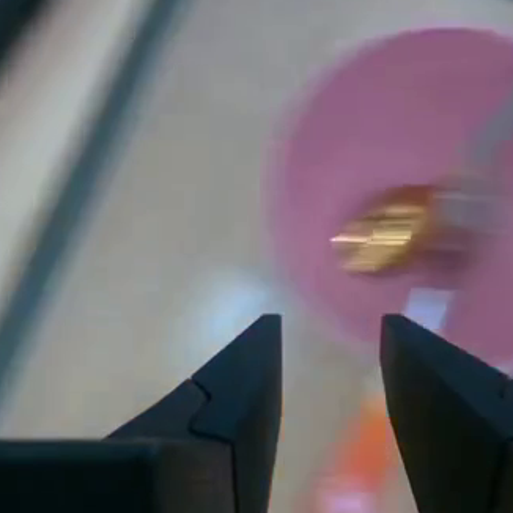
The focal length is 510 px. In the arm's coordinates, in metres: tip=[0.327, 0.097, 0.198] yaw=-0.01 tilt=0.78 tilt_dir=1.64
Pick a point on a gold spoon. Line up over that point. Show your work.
Gold spoon: pixel (419, 216)
Spot straight below the gripper: (336, 423)
Gap right in the picture ≈ 0.046 m
Gap up in the picture ≈ 0.096 m
Picture right, in the arm's axes = (cos(yaw), sin(yaw)) = (cos(-0.01), sin(-0.01)) = (1.000, -0.010)
Picture up, in the arm's axes = (-sin(yaw), cos(yaw)) = (0.010, 1.000)
Move = gap right * picture right + gap up * picture up = 0.046 * (1.000, -0.010) + 0.096 * (0.010, 1.000) = (0.047, 0.096) m
Target = tip + move = (0.327, 0.097) + (0.047, 0.096) = (0.374, 0.193) m
Length of the move = sqrt(0.047^2 + 0.096^2) = 0.107 m
Lined up to begin with (within 0.02 m)? 0.107 >= 0.02, so no
